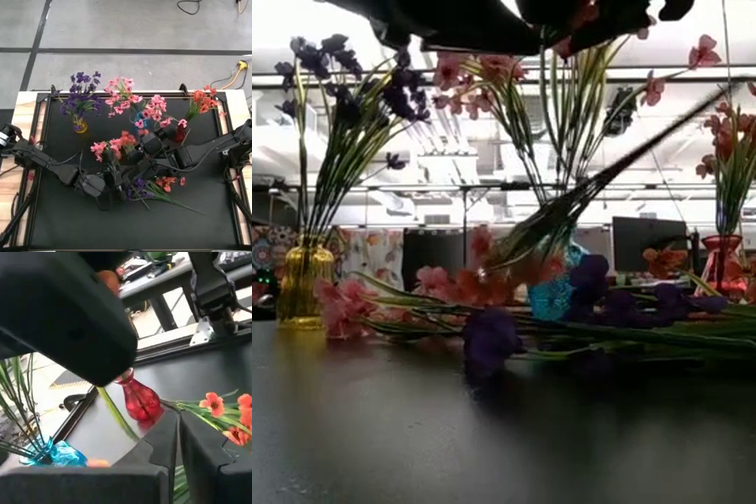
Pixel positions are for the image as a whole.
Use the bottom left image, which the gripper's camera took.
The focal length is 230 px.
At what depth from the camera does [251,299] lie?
0.625 metres

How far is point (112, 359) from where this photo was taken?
3.64 inches

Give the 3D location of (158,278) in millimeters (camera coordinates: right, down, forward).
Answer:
(118, -357, 810)

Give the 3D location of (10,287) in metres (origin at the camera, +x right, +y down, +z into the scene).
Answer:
(-0.031, -0.025, 0.067)

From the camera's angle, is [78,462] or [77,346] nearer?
[77,346]

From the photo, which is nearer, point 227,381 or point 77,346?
point 77,346

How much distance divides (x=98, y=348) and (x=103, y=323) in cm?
1.0

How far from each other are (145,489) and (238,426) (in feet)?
0.958

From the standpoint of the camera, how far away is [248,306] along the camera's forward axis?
0.603 meters

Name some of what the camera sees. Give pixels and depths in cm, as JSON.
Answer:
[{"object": "red vase", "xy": [139, 402], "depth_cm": 43.6}]

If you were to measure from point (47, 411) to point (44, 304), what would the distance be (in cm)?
300.4

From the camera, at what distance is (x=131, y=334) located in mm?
90

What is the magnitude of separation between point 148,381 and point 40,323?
1.622ft

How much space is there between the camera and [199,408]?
1.166 feet

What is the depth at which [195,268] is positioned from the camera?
43.8 centimetres

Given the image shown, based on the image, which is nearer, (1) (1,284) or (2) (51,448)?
(1) (1,284)

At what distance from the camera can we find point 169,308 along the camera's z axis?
210.5 cm

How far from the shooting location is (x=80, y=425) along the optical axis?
0.571 meters
